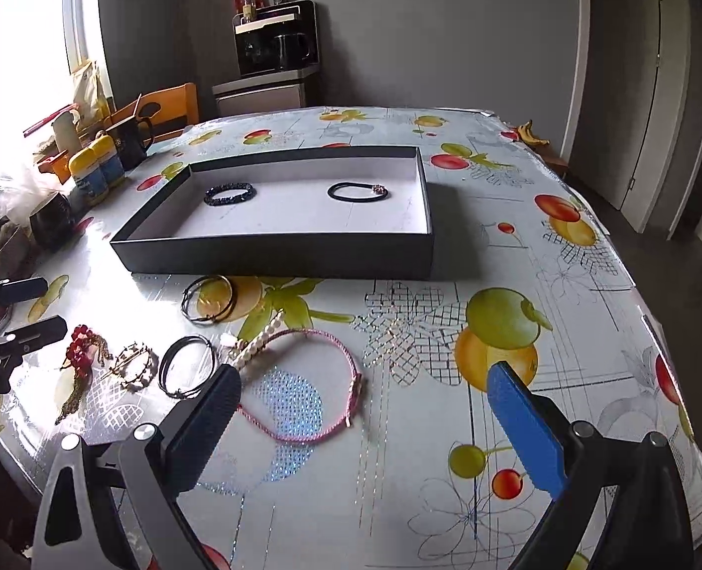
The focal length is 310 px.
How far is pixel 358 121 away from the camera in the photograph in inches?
21.06

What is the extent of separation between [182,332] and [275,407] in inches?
3.87

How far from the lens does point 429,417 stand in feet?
0.489

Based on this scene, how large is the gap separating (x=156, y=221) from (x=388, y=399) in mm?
314

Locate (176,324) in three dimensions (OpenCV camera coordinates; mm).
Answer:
(-134, 31, 208)

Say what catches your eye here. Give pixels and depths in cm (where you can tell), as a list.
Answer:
- fruit-print tablecloth (490, 304): 20.0 cm
- gold bracelet (134, 367)
- dark beaded bracelet (228, 194)
- coffee machine (275, 45): 102.9 cm
- shallow black box (275, 255): 21.9 cm
- pink cord (314, 384)

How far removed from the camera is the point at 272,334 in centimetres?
19.9

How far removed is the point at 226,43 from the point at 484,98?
1311 mm

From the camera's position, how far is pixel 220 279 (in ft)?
0.787

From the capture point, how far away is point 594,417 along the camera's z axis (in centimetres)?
12.8

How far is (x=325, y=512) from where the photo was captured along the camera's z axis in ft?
0.384

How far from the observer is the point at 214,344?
0.637 feet

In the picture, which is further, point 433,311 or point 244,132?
point 244,132

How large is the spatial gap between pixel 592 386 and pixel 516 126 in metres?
1.562

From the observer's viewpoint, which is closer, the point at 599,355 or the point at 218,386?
the point at 218,386

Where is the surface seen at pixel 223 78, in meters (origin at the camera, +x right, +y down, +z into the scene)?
(-0.670, -1.063, 1.225)

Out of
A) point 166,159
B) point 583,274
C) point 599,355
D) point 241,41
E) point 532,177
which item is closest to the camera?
point 599,355

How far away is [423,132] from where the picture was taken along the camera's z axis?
470 millimetres
